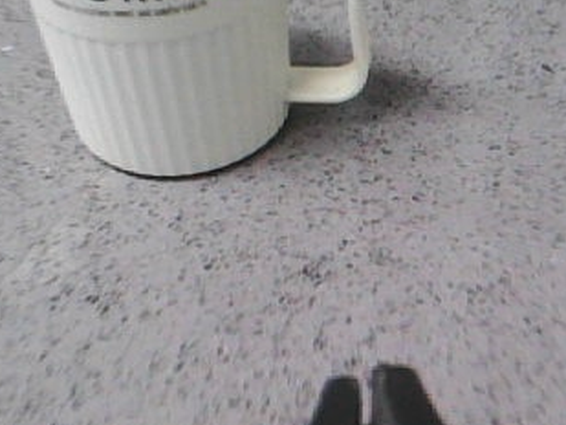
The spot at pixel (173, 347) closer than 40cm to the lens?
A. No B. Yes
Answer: B. Yes
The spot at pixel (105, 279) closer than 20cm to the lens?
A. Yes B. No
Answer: B. No
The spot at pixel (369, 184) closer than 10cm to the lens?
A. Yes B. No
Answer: B. No
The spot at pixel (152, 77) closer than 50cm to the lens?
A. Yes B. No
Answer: A. Yes
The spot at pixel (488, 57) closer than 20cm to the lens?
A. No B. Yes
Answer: A. No
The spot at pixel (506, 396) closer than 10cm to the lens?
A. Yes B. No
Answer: B. No
